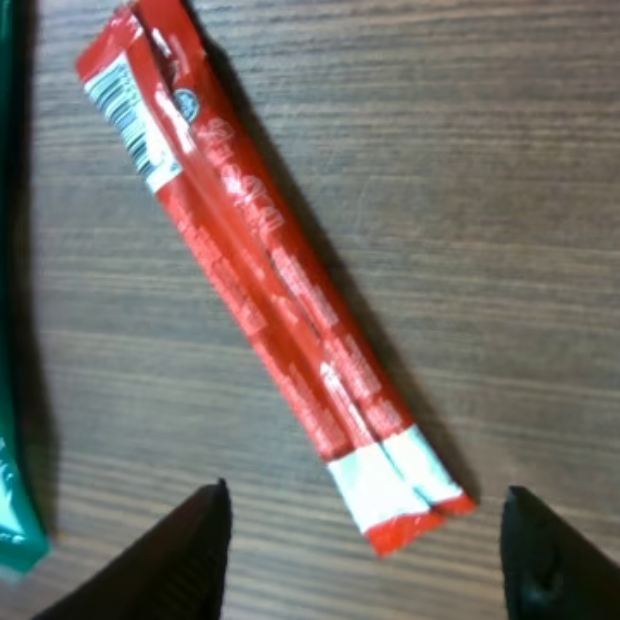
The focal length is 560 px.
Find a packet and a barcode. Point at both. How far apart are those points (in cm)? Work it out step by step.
Packet: pixel (147, 71), depth ≈ 13.3 cm
Barcode: pixel (112, 88), depth ≈ 13.7 cm
Offset in the image plane ≈ 1.0 cm
Depth offset = 13.7 - 13.3 = 0.4 cm
Total distance = √(offset in the image plane² + depth offset²) = √(1.0² + 0.4²) = 1.1 cm
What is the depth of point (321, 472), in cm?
16.6
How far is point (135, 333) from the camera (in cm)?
17.0
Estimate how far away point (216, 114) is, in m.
0.13
